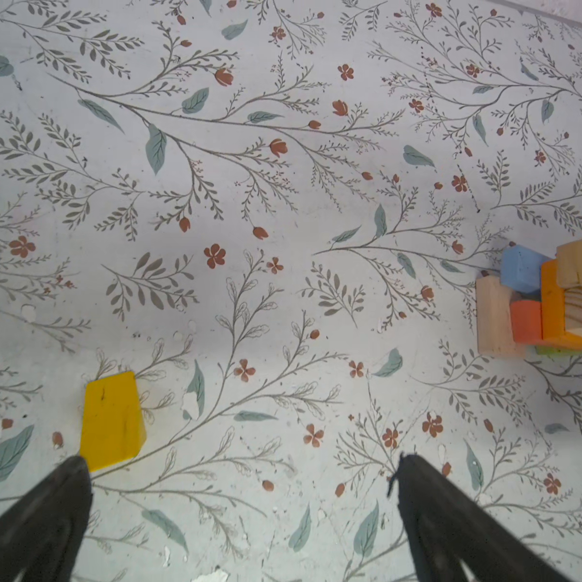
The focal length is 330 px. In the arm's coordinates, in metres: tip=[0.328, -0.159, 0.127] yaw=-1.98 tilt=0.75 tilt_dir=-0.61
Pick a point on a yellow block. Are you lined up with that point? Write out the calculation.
Yellow block: at (111, 427)
Going straight down, the gripper lands at: (211, 424)
Error right in the picture ≈ -0.056 m
Error up in the picture ≈ 0.003 m
Picture right, in the arm's axes = (cos(yaw), sin(yaw)) = (cos(-1.98), sin(-1.98)) = (-0.398, -0.917)
Picture up, in the arm's axes = (-sin(yaw), cos(yaw)) = (0.917, -0.398)
Move = error right × picture right + error up × picture up = -0.056 × (-0.398, -0.917) + 0.003 × (0.917, -0.398) = (0.025, 0.050) m
Target = tip + move = (0.328, -0.159) + (0.025, 0.050) = (0.353, -0.109) m
Length of the move = √(0.025² + 0.050²) = 0.056 m
Lined up (within 0.02 m)? 0.056 ≥ 0.02, so no
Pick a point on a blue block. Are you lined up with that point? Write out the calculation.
Blue block: at (522, 261)
Going straight down, the gripper lands at: (211, 424)
Error right in the picture ≈ 0.239 m
Error up in the picture ≈ 0.108 m
Picture right, in the arm's axes = (cos(yaw), sin(yaw)) = (cos(-1.98), sin(-1.98)) = (-0.398, -0.917)
Picture up, in the arm's axes = (-sin(yaw), cos(yaw)) = (0.917, -0.398)
Move = error right × picture right + error up × picture up = 0.239 × (-0.398, -0.917) + 0.108 × (0.917, -0.398) = (0.004, -0.262) m
Target = tip + move = (0.328, -0.159) + (0.004, -0.262) = (0.332, -0.421) m
Length of the move = √(0.004² + (-0.262)²) = 0.262 m
Lined up (within 0.02 m)? 0.262 ≥ 0.02, so no
